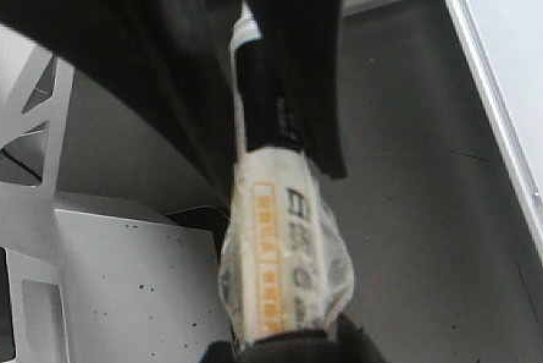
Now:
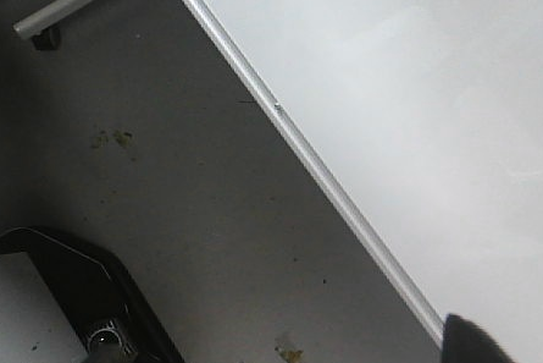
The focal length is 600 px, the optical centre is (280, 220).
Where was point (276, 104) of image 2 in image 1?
[535, 194]
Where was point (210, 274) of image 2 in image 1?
[364, 309]
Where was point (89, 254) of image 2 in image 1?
hidden
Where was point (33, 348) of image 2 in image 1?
[193, 325]
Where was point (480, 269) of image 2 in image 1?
out of view
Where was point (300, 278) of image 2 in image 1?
[455, 348]
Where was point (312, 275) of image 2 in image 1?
[468, 350]
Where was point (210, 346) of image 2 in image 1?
out of view
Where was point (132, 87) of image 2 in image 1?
[350, 106]
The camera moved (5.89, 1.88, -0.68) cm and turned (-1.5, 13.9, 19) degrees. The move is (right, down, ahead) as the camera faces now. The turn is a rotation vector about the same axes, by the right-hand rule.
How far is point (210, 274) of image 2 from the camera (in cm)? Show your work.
Same point in image 1: (364, 309)
Lens distortion: small
Without the rotation = (364, 309) rotated by (1.5, -13.9, -19) degrees = (242, 285)
Shift in x = 242 - 210 = 32 px
Pixels from centre = 242 - 280 = -38 px
Depth = (focal length · move right - pixels from centre · move ahead) / shift = (600 · 5.89 - (-38) · (-0.68)) / 32 = (3534 - 25.84) / 32 = 3508.16 / 32 = 109.6 cm
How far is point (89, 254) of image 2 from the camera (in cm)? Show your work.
Same point in image 1: hidden, so can't triangulate
Estimated depth ≈ 101.7 cm
